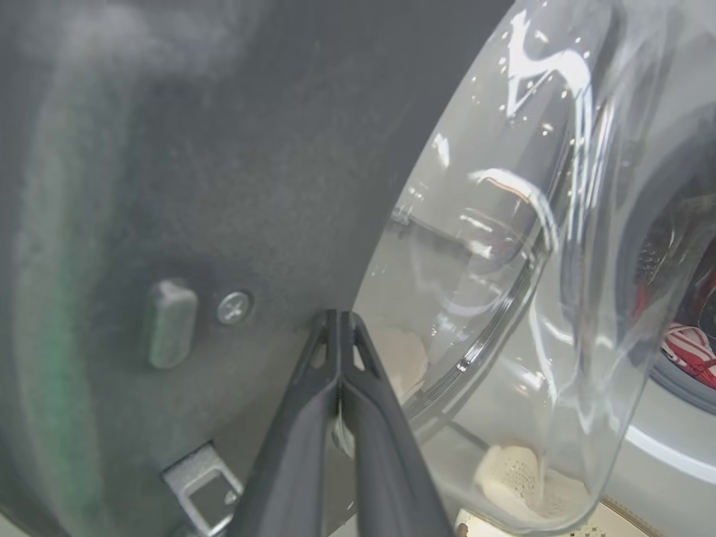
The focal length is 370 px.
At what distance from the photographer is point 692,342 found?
1.354 feet

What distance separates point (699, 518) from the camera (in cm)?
41.3

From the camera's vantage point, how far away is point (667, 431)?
1.377 ft

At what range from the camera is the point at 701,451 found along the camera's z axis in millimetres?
403

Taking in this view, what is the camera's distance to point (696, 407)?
0.40 metres
